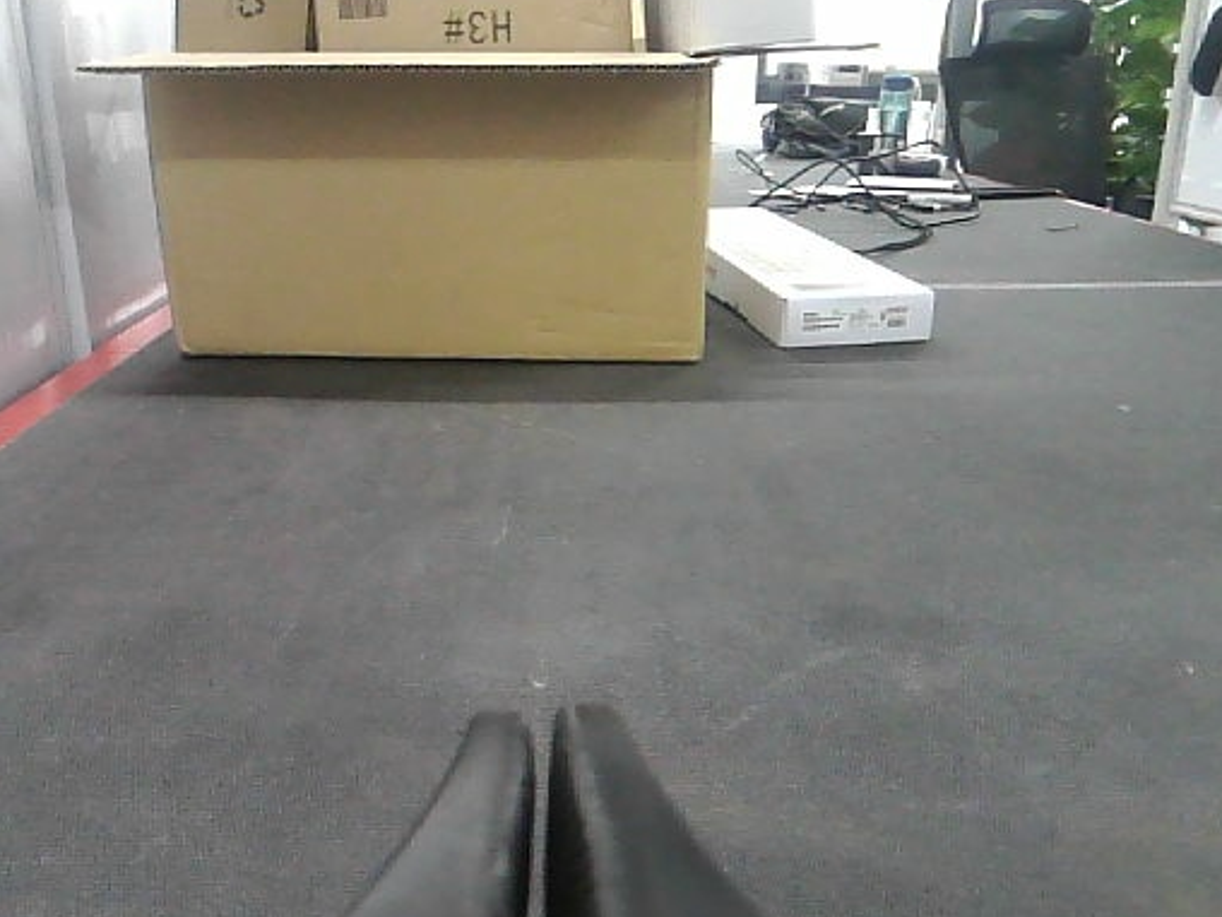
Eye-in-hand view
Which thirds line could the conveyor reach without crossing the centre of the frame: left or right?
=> right
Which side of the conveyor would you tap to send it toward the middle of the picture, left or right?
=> right
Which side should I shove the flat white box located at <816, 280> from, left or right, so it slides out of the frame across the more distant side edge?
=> right
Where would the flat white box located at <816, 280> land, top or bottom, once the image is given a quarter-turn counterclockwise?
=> top
